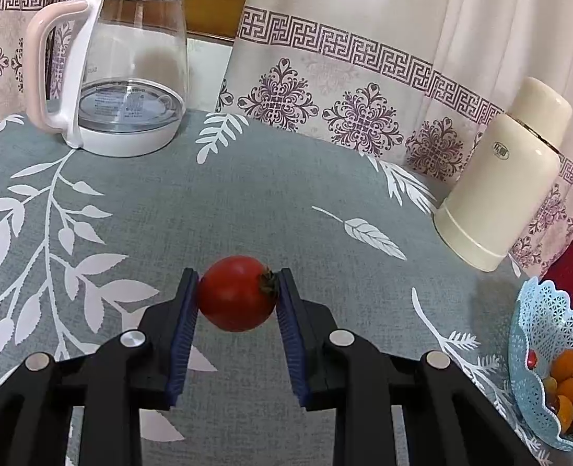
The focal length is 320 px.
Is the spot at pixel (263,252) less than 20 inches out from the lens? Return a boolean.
True
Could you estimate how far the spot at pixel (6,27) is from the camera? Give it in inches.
11.3 inches.
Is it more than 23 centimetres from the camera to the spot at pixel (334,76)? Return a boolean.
True
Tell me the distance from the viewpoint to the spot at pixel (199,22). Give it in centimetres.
That's 42.0 centimetres.
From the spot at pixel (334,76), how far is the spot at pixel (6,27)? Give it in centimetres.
56.4 centimetres
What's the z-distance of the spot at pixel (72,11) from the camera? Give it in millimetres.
The depth is 178 millimetres.
